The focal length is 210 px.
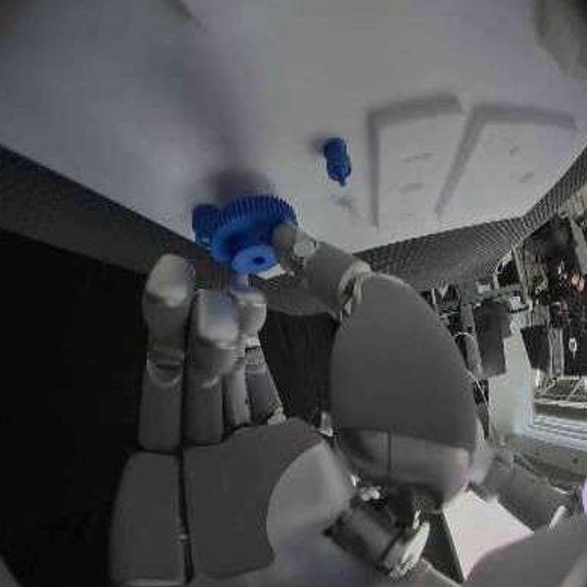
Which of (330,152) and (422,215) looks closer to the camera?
(330,152)

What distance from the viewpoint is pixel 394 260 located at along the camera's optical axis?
1.019ft

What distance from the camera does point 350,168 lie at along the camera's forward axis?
102 mm

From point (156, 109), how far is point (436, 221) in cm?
24.9

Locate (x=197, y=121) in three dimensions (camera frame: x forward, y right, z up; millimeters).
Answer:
(79, -45, 67)

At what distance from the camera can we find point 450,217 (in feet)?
0.590

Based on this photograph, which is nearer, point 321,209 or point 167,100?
point 167,100

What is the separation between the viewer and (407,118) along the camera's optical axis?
8.1 cm

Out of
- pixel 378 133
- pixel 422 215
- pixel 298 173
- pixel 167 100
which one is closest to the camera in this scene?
pixel 167 100

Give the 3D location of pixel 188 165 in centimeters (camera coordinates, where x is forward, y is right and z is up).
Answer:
(10.1, -6.0, 6.0)

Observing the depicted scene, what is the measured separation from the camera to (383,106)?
0.268 ft

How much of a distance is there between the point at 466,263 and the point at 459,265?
0.020 meters

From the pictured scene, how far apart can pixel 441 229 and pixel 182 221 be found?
275 mm

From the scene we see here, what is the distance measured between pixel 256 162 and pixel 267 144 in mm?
13

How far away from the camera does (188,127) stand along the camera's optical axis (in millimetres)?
80

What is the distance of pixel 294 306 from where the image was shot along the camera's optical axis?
53.6 cm

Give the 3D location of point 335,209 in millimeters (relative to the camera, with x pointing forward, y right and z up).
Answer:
(165, 35, 57)

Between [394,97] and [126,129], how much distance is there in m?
0.131

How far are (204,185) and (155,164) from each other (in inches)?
1.34

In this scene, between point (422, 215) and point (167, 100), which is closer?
point (167, 100)

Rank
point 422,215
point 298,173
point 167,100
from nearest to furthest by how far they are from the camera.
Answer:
point 167,100
point 298,173
point 422,215

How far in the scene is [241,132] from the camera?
9.0 centimetres

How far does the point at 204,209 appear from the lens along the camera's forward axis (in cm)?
13.3
